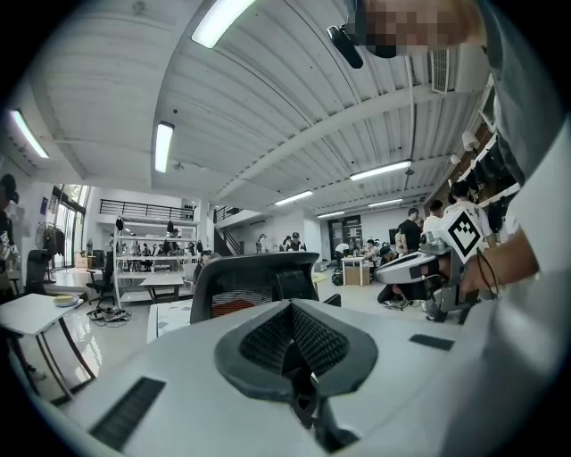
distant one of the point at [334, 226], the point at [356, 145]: the point at [334, 226]
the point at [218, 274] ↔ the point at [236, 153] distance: 2.5 m
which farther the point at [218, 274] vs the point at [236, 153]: the point at [236, 153]
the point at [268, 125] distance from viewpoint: 1.6 m
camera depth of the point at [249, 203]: 4.5 m
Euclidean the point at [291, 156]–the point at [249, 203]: 2.6 m
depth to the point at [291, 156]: 2.4 m
